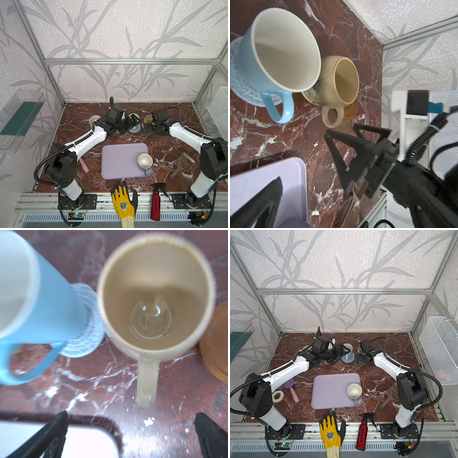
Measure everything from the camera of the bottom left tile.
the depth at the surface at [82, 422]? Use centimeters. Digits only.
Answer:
20.3
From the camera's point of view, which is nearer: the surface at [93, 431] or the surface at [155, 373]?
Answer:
surface at [155, 373]
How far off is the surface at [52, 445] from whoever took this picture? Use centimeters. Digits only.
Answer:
8.2
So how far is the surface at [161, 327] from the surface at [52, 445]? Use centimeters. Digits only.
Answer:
16.0
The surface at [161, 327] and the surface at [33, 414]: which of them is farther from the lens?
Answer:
surface at [33, 414]
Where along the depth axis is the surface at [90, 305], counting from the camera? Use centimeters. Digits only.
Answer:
20.8
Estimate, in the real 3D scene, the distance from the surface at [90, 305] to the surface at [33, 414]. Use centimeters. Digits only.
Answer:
18.9
